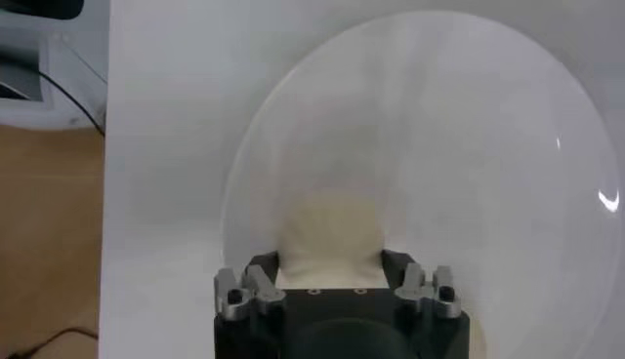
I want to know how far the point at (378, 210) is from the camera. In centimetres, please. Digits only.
24.4
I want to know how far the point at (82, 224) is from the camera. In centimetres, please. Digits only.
91.2
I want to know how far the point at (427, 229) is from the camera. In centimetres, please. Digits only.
25.2
